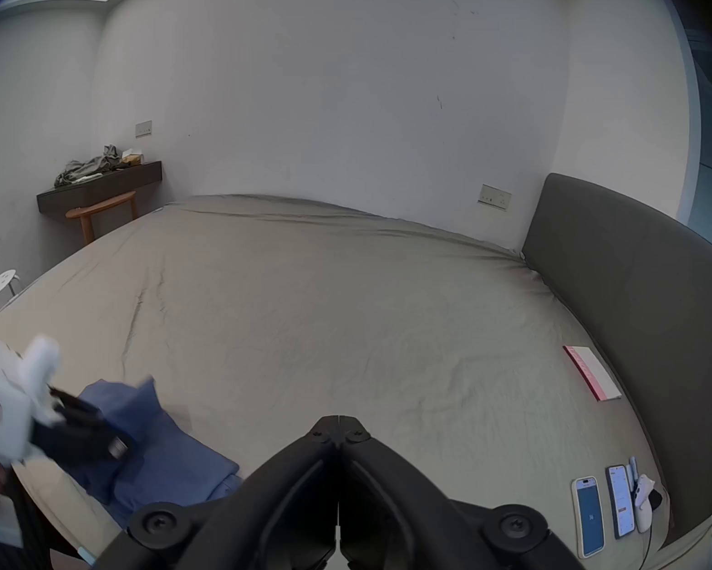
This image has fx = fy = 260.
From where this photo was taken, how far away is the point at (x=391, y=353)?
About 19.0 inches.
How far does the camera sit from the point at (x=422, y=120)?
About 42.7 inches.
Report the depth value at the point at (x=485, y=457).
About 12.1 inches.
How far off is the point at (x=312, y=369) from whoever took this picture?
About 16.5 inches.
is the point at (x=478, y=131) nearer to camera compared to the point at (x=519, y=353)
No.
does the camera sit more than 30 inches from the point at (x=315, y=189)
Yes.
